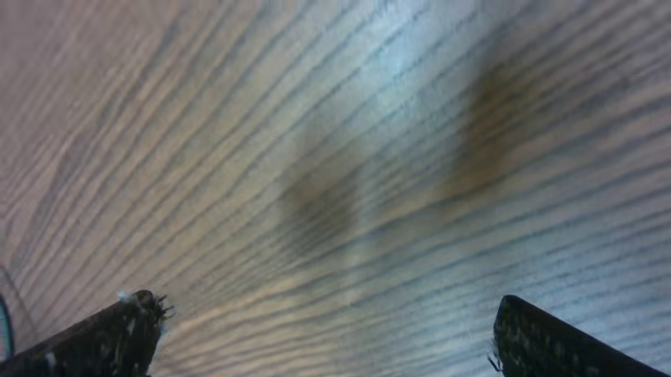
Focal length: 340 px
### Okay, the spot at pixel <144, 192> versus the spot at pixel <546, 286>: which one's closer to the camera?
spot at pixel <546, 286>

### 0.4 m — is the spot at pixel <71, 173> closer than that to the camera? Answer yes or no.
yes

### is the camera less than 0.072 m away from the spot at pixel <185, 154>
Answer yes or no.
no

